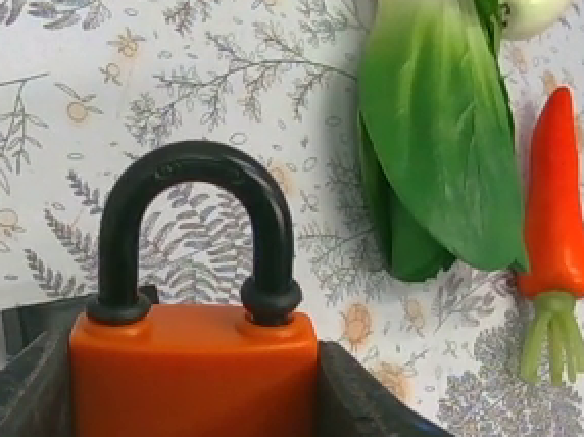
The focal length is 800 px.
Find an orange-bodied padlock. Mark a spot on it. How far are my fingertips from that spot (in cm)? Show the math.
Where the fingertips would meet: at (195, 359), depth ~ 14.9 cm
Orange-bodied padlock: at (192, 397), depth ~ 13.0 cm
Forward = object depth - fingertip depth = 13.0 - 14.9 = -1.9 cm
Right of the fingertips ~ 0.0 cm
Down from the fingertips ~ 0.4 cm
Distance = sqrt(forward**2 + right**2 + down**2) = sqrt((-1.9)**2 + 0.0**2 + 0.4**2) = 1.9 cm
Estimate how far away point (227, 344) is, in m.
0.129
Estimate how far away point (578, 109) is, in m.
0.574
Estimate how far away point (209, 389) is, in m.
0.129
